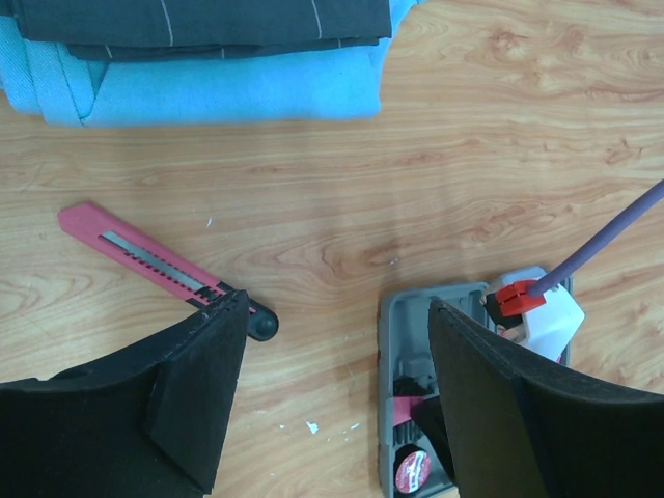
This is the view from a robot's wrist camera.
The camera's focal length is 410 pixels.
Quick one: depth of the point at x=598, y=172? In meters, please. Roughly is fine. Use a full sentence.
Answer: The distance from the camera to the point at x=598, y=172 is 0.50 m.
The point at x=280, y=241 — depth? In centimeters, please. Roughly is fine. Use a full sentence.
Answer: Seen from the camera, the point at x=280, y=241 lies at a depth of 32 cm.
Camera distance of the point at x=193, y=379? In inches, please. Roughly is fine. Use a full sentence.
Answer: The point at x=193, y=379 appears at a camera distance of 4 in.
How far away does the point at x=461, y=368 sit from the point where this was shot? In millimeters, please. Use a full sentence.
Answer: The point at x=461, y=368 appears at a camera distance of 107 mm.
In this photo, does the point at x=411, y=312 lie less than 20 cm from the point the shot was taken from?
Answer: no
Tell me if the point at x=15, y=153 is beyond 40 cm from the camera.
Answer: no
